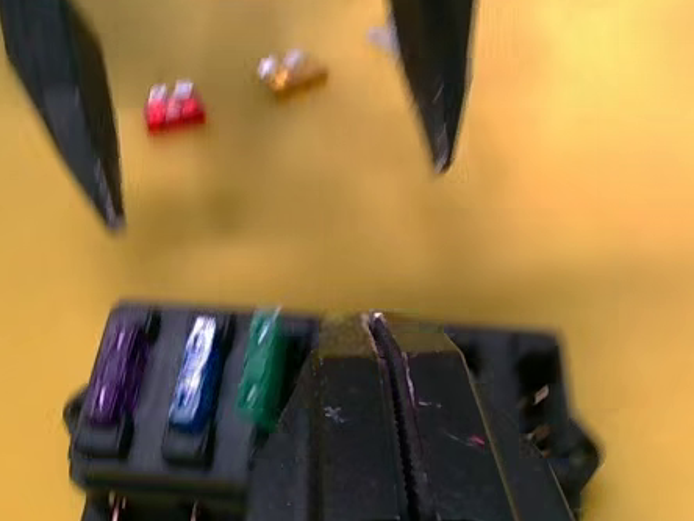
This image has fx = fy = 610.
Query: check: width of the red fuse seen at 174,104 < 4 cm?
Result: Yep
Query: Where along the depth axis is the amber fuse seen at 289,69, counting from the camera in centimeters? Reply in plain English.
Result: Measured from the camera, the amber fuse seen at 289,69 is 20.4 cm away.
